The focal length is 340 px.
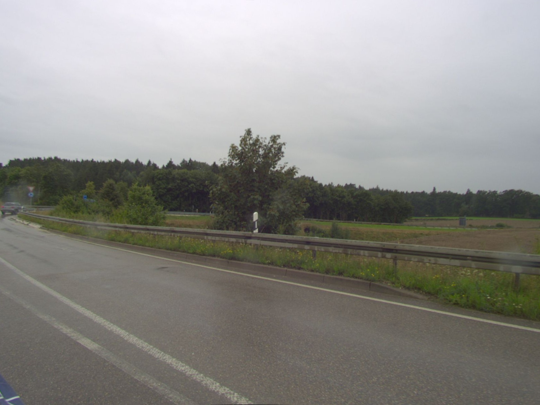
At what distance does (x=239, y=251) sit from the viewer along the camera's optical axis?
9.61m

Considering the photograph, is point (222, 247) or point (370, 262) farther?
point (370, 262)

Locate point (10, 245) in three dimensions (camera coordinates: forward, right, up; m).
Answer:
(13.62, -10.92, -1.75)

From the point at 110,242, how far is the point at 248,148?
23.8ft

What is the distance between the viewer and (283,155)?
15989mm

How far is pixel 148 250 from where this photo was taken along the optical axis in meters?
12.0

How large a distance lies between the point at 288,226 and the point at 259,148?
11.9ft

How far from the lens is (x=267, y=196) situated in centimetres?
1587

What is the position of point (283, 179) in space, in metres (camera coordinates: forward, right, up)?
(14.99, 0.60, 1.02)

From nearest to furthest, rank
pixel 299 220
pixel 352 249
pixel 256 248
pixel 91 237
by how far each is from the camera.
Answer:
pixel 352 249, pixel 256 248, pixel 299 220, pixel 91 237

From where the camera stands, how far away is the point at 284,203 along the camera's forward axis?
50.6 feet

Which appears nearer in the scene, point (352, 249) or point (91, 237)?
point (352, 249)

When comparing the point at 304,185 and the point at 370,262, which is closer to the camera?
the point at 370,262

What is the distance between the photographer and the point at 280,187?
15.5 m

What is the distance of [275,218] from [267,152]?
3.51 metres

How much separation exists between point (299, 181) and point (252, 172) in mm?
2146

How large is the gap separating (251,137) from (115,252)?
24.1 ft

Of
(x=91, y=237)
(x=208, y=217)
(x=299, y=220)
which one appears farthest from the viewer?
(x=208, y=217)

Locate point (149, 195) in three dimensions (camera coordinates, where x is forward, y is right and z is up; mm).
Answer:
(26602, -9662, 564)

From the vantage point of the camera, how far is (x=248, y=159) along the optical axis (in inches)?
563

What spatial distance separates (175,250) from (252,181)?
5097mm

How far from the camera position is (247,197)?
15.2 metres

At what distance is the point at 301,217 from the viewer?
14048 millimetres
